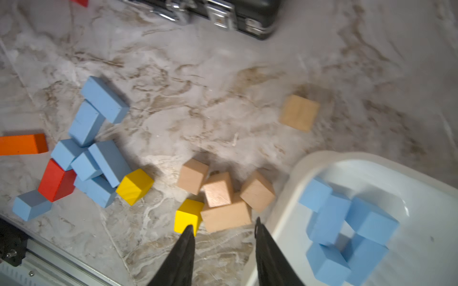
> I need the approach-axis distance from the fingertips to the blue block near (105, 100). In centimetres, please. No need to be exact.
15 centimetres more.
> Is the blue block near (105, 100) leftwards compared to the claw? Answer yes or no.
yes
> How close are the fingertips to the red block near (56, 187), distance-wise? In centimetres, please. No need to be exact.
roughly 29 centimetres
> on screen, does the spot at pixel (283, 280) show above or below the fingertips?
The spot at pixel (283, 280) appears below the fingertips in the image.
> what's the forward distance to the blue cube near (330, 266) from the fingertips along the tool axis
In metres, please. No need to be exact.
It's 0.04 metres.
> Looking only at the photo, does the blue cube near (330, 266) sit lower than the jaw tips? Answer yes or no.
Yes.
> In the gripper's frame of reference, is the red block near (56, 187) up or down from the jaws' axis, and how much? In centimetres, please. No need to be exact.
It's 7 centimetres down in the gripper's frame.
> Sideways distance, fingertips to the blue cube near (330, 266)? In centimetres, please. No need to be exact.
12 centimetres to the right, more or less.
